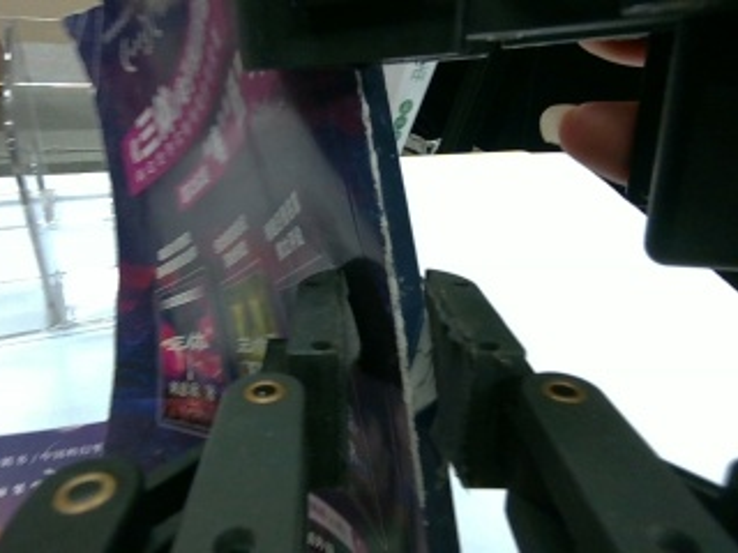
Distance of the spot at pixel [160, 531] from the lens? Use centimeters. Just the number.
5.9
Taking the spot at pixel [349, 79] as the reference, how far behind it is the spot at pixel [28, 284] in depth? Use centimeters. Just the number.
18.1
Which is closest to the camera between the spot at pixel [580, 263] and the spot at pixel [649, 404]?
spot at pixel [649, 404]
